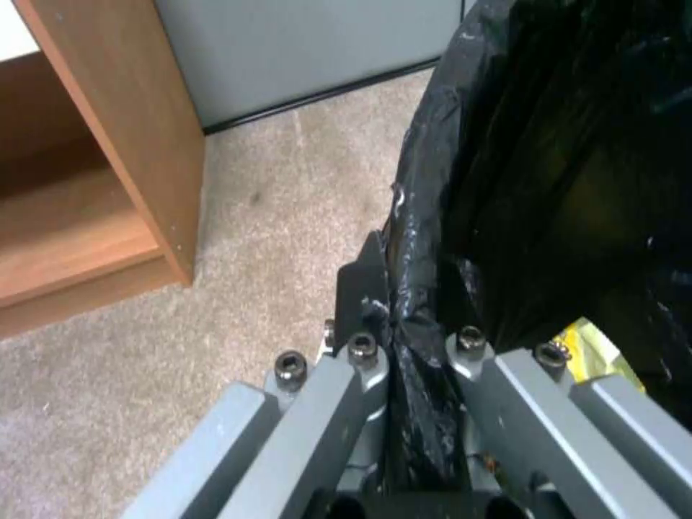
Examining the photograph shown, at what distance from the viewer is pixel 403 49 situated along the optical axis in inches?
27.06

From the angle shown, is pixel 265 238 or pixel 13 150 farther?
pixel 13 150

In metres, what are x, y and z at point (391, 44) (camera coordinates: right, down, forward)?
(0.090, -0.324, 0.677)

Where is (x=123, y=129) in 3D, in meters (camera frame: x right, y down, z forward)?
(-0.255, -0.117, 0.394)

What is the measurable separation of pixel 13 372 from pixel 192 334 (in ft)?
0.848

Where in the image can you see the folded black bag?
(505,181)

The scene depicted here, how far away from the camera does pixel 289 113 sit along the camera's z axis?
2.312 feet

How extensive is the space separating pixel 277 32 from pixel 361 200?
293 millimetres

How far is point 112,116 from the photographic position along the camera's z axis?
376mm

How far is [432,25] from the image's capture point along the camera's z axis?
67.2 centimetres

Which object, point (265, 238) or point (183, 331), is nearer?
point (183, 331)

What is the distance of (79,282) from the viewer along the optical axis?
47.4cm

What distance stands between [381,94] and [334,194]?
236mm

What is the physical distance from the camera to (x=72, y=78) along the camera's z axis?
0.322 meters

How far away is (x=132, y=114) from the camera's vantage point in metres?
0.418

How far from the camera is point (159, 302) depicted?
49.4 centimetres

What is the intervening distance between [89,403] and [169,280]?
149 mm

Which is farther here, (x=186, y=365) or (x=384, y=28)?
(x=384, y=28)
